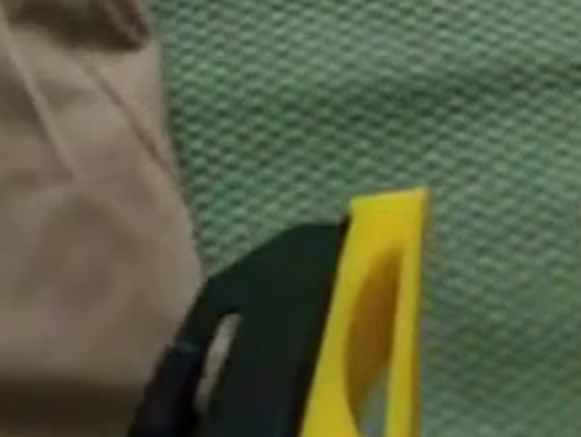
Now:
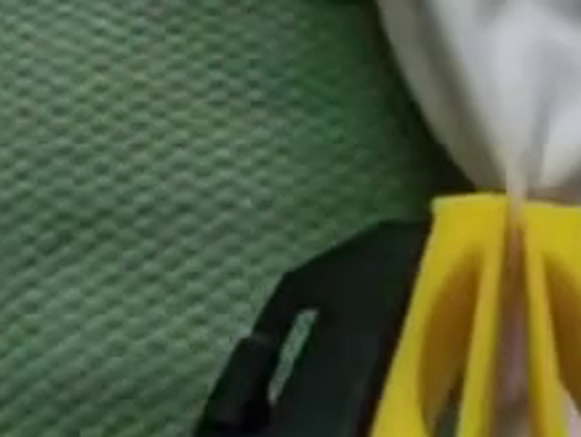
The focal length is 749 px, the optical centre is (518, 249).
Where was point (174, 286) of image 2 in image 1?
[395, 19]
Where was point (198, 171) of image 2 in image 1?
out of view
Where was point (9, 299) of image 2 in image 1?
[263, 35]
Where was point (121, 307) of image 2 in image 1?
[354, 36]
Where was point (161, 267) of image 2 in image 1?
[385, 7]
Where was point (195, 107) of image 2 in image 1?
out of view
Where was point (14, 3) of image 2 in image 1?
out of view
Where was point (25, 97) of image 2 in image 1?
out of view
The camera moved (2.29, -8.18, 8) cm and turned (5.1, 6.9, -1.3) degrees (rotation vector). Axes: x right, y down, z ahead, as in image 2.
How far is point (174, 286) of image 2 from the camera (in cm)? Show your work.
In image 1: (395, 19)
Lens distortion: too large to triangulate
Depth: about 22.1 cm
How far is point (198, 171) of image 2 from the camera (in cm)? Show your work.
In image 1: out of view, so can't triangulate
Depth: about 23.0 cm
